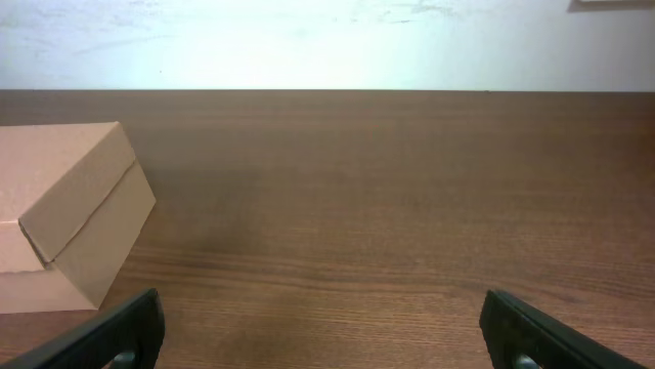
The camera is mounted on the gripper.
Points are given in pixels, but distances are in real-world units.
the spot at 254,77–the spot at 344,166 distance: 29.8 centimeters
the spot at 16,157–the spot at 586,163 distance: 58.5 centimeters
the spot at 177,342–the spot at 43,260 distance: 10.6 centimeters
the spot at 586,163 depth value: 40.7 centimeters
foreground pick, the spot at 254,77 vs the spot at 61,237: The spot at 61,237
